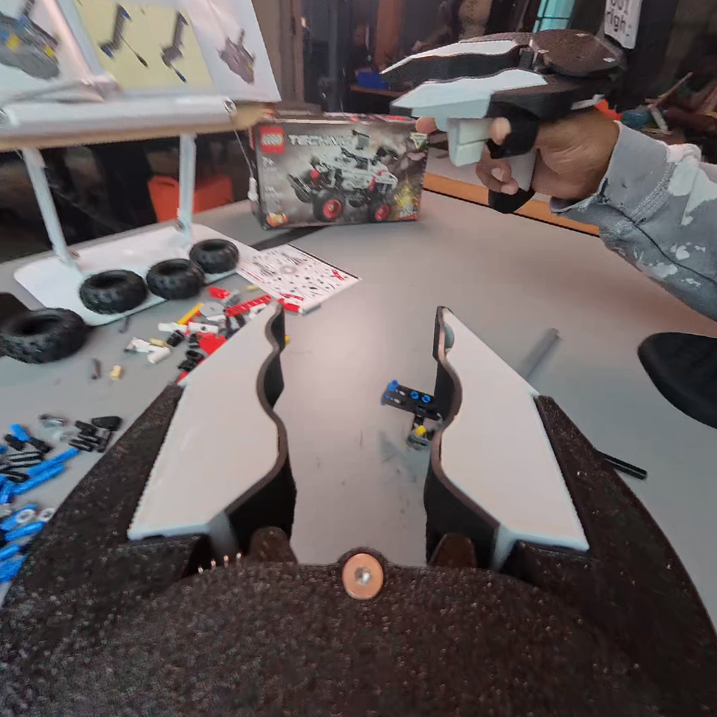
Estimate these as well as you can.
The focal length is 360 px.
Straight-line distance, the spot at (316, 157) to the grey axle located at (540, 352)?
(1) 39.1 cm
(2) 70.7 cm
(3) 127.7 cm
1
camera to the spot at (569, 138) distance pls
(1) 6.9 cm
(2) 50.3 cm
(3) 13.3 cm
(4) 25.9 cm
4
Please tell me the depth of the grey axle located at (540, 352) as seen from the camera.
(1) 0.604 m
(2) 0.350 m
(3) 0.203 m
2
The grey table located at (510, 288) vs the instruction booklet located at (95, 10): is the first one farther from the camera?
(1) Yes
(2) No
1
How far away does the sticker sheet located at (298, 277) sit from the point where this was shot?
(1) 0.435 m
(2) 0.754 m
1
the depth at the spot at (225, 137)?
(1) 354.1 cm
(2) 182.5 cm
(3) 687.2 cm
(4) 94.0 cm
2
